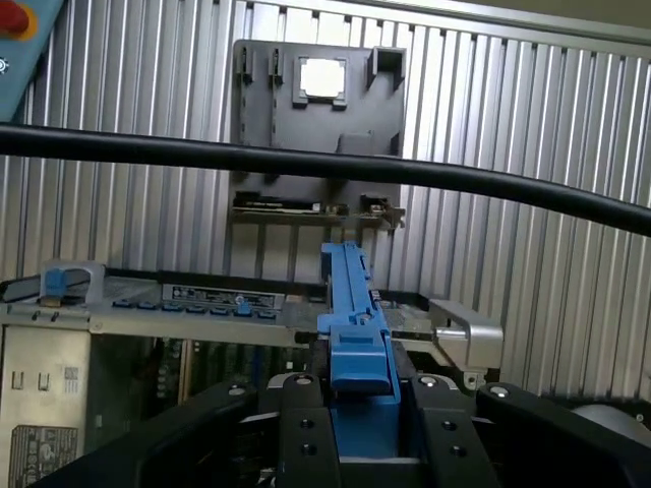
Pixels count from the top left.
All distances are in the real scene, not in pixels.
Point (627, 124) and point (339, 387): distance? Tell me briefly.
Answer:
Approximately 59.9cm.
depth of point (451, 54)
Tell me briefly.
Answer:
Approximately 49.5cm.
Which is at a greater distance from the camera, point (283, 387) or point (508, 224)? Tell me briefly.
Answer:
point (508, 224)
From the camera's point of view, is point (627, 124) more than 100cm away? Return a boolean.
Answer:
false
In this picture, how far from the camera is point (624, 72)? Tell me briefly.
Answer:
Roughly 51.7cm.
